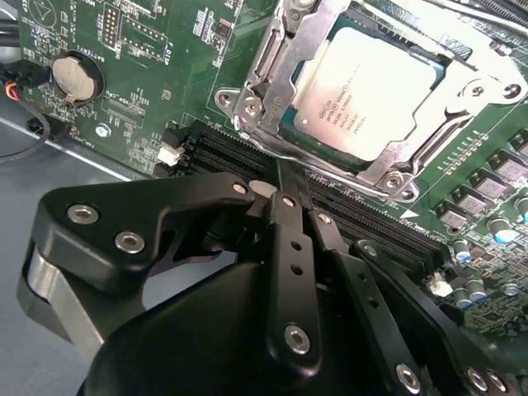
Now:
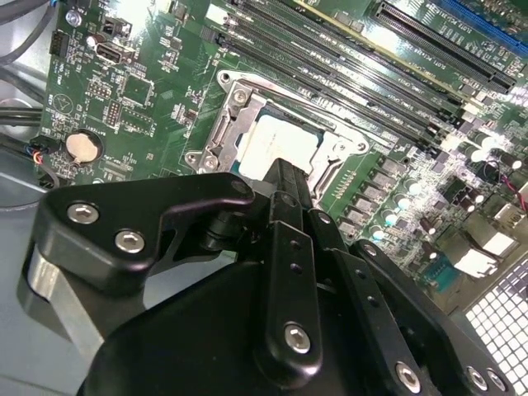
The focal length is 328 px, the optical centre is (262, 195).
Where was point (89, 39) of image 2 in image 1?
out of view
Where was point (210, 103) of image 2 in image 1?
[255, 8]
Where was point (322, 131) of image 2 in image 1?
[446, 60]
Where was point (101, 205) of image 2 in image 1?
on the gripper
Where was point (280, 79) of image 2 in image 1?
out of view
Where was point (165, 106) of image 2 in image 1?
[184, 14]
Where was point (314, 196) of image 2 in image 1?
[409, 169]
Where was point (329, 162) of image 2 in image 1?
[447, 115]
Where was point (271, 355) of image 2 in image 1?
on the gripper
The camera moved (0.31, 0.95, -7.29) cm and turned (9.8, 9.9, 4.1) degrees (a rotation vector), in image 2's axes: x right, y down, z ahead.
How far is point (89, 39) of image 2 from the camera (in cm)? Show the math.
In image 1: out of view, so can't triangulate
Estimated depth ~ 17.4 cm
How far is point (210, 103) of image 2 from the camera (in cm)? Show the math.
In image 1: (255, 8)
Lens distortion: small
Corrected for the turn = (255, 8) rotated by (-9.8, -9.9, -4.1) degrees = (189, 76)
Disparity in y = 76 - 103 = -27 px
Pixels from centre = 76 - 195 = -119 px
Depth = (focal length * move down - pixels from centre * move ahead) / disparity = (328 * 0.95 - (-119) * (-7.29)) / (-27) = (311.6 - 867.51) / (-27) = -555.91 / (-27) = 20.6 cm
